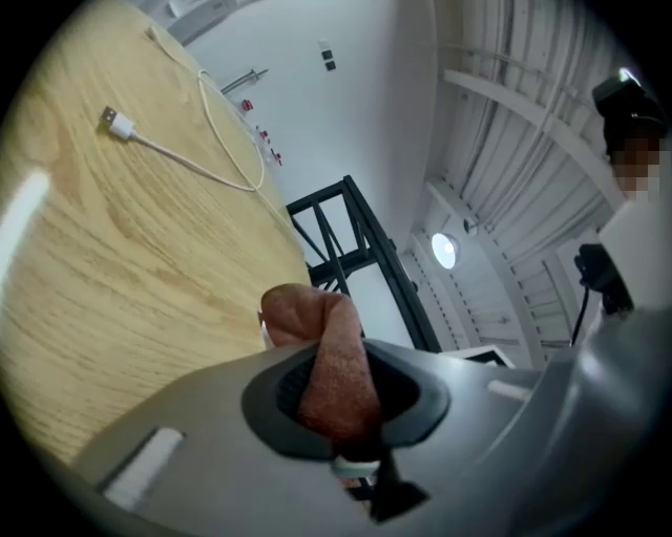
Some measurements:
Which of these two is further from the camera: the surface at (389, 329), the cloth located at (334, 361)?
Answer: The surface at (389, 329).
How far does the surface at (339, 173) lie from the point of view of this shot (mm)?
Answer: About 1867 mm.
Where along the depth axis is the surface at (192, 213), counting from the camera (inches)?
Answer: About 3.8 in.
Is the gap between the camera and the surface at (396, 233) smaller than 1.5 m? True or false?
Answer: False.
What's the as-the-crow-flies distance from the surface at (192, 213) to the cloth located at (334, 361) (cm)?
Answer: About 14.8 cm.
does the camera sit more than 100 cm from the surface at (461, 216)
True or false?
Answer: True.
